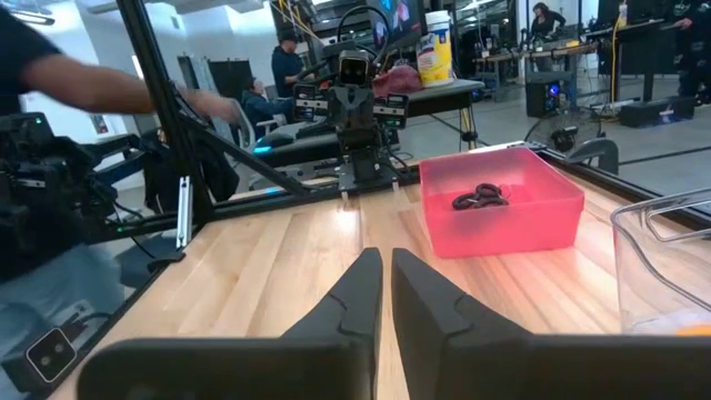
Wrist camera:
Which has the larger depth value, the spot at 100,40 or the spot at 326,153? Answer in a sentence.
The spot at 100,40 lies farther out.
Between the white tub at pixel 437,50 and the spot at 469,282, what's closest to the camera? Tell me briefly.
Closer: the spot at 469,282
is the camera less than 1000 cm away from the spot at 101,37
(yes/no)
yes
